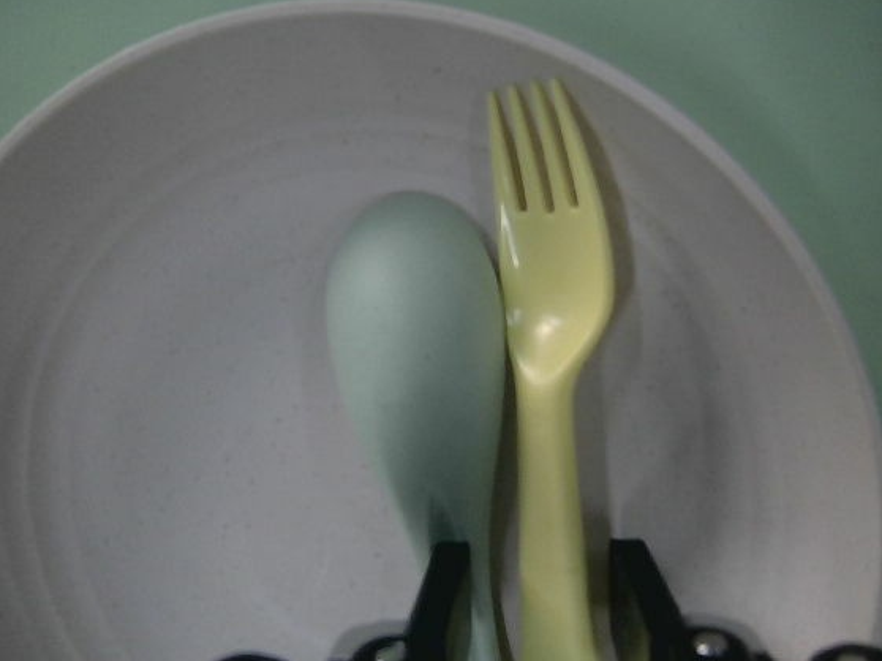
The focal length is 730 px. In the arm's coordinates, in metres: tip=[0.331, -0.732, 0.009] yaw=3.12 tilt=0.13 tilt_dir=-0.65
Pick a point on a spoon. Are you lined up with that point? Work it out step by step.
Spoon: at (413, 296)
Going straight down, the gripper lands at: (536, 586)
Error right in the picture ≈ -0.023 m
Error up in the picture ≈ 0.064 m
Picture right, in the arm's axes = (cos(yaw), sin(yaw)) = (cos(3.12), sin(3.12)) = (-1.000, 0.022)
Picture up, in the arm's axes = (-sin(yaw), cos(yaw)) = (-0.022, -1.000)
Move = error right * picture right + error up * picture up = -0.023 * (-1.000, 0.022) + 0.064 * (-0.022, -1.000) = (0.022, -0.065) m
New position = tip + move = (0.331, -0.732) + (0.022, -0.065) = (0.353, -0.797) m
Distance to move = sqrt(0.022^2 + (-0.065)^2) = 0.069 m
Lined up (within 0.02 m)? 0.069 >= 0.02, so no
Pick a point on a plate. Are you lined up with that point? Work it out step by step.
Plate: at (182, 509)
Going straight down, the gripper lands at: (536, 586)
Error right in the picture ≈ -0.080 m
Error up in the picture ≈ 0.016 m
Picture right, in the arm's axes = (cos(yaw), sin(yaw)) = (cos(3.12), sin(3.12)) = (-1.000, 0.022)
Picture up, in the arm's axes = (-sin(yaw), cos(yaw)) = (-0.022, -1.000)
Move = error right * picture right + error up * picture up = -0.080 * (-1.000, 0.022) + 0.016 * (-0.022, -1.000) = (0.080, -0.018) m
New position = tip + move = (0.331, -0.732) + (0.080, -0.018) = (0.411, -0.750) m
Distance to move = sqrt(0.080^2 + (-0.018)^2) = 0.082 m
Lined up (within 0.02 m)? 0.082 >= 0.02, so no
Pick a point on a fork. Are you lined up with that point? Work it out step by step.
Fork: at (554, 233)
Going straight down, the gripper lands at: (536, 586)
Error right in the picture ≈ 0.005 m
Error up in the picture ≈ 0.076 m
Picture right, in the arm's axes = (cos(yaw), sin(yaw)) = (cos(3.12), sin(3.12)) = (-1.000, 0.022)
Picture up, in the arm's axes = (-sin(yaw), cos(yaw)) = (-0.022, -1.000)
Move = error right * picture right + error up * picture up = 0.005 * (-1.000, 0.022) + 0.076 * (-0.022, -1.000) = (-0.007, -0.076) m
New position = tip + move = (0.331, -0.732) + (-0.007, -0.076) = (0.324, -0.808) m
Distance to move = sqrt((-0.007)^2 + (-0.076)^2) = 0.076 m
Lined up (within 0.02 m)? 0.076 >= 0.02, so no
